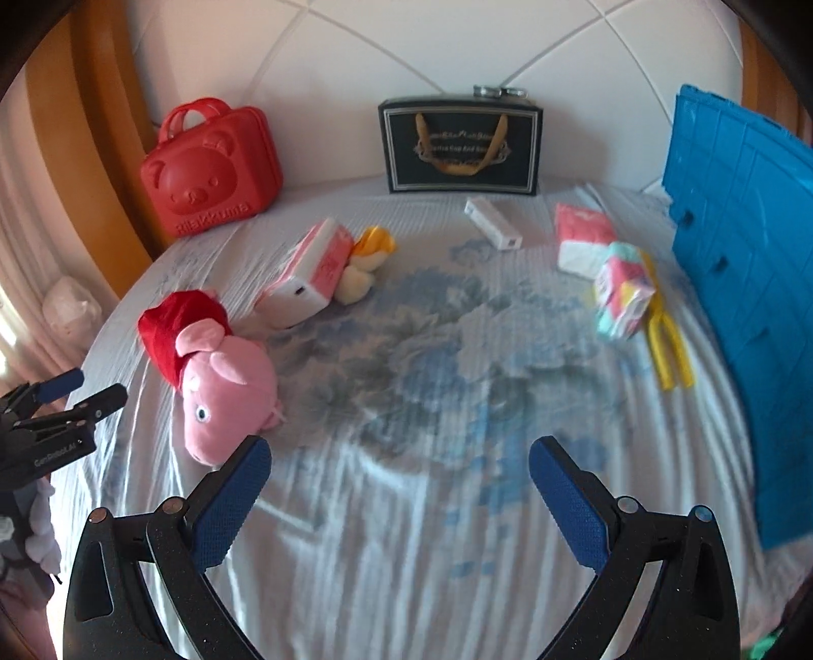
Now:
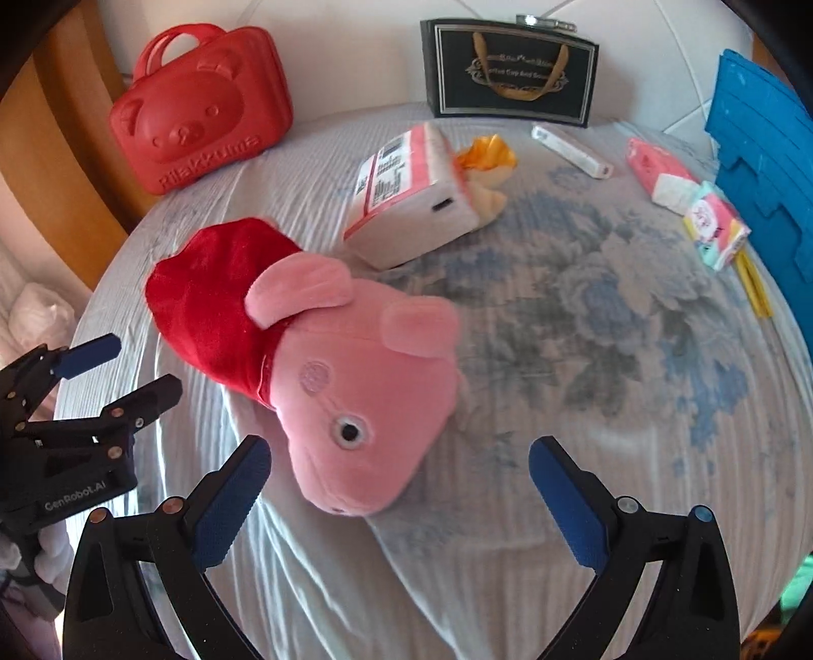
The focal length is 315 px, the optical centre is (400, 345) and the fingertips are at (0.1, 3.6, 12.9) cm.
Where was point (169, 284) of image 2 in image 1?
[148, 324]
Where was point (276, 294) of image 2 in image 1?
[185, 341]
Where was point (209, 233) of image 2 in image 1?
[173, 297]
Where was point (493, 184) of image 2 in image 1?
[367, 267]
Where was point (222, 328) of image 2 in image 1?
[166, 353]
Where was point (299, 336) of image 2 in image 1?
[192, 364]
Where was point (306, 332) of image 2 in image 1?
[195, 362]
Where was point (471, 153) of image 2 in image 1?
[360, 241]
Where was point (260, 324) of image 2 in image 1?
[179, 354]
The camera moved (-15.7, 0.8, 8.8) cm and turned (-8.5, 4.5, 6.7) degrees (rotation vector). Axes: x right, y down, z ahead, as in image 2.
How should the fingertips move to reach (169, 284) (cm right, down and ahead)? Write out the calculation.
In image 1: (148, 324)
Lens distortion: too large to triangulate
Estimated depth: about 13.6 cm
Right of the camera: about -12.7 cm
Down from the camera: about -3.4 cm
Offset = (right, down, depth) - fingertips = (-12.7, -3.4, 13.6) - (0.1, 3.6, 12.9) = (-12.8, -7.0, 0.7) cm
Between the fingers? no
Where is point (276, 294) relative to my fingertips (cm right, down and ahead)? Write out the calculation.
In image 1: (185, 341)
Lens distortion: too large to triangulate
Estimated depth: about 12.9 cm
Right of the camera: about -5.4 cm
Down from the camera: about -2.3 cm
Offset = (right, down, depth) - fingertips = (-5.4, -2.3, 12.9) - (0.1, 3.6, 12.9) = (-5.5, -5.9, 0.0) cm
Between the fingers? no
